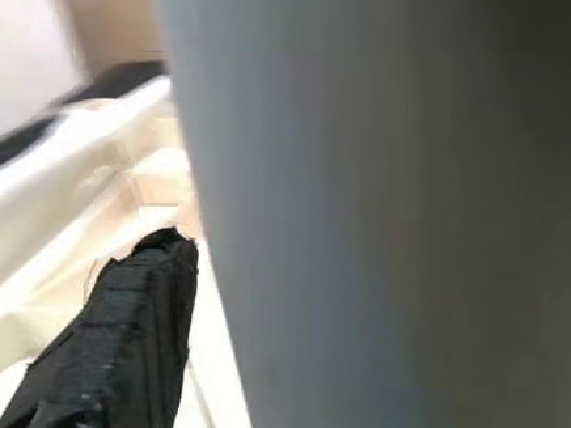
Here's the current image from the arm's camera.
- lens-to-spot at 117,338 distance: 2.7 inches.
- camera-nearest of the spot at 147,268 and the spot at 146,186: The spot at 147,268.
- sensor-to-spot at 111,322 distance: 2.8 inches.
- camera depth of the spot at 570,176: 1.7 inches.
